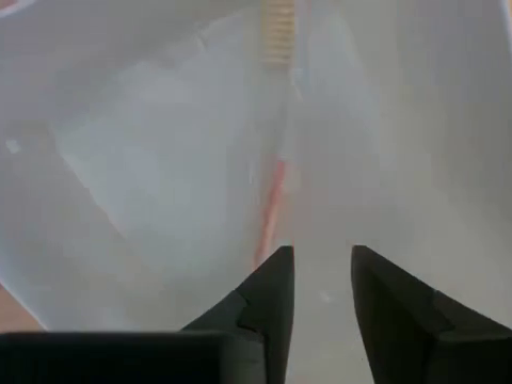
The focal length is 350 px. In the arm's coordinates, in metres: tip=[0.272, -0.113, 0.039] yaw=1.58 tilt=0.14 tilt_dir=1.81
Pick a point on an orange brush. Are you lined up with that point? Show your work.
Orange brush: pixel (271, 208)
Where the gripper would land: (303, 201)
Offset right in the image ≈ -0.014 m
Offset up in the image ≈ -0.004 m
Image right, in the arm's axes = (cos(yaw), sin(yaw)) = (cos(1.58), sin(1.58)) = (-0.009, 1.000)
Image up, in the arm's axes = (-sin(yaw), cos(yaw)) = (-1.000, -0.009)
Move = offset right · image right + offset up · image up = -0.014 · (-0.009, 1.000) + (-0.004) · (-1.000, -0.009) = (0.004, -0.014) m
Target = tip + move = (0.272, -0.113) + (0.004, -0.014) = (0.276, -0.127) m
Distance to move = √(0.004² + (-0.014)²) = 0.015 m
Lined up (within 0.02 m)? 0.015 < 0.02, so yes
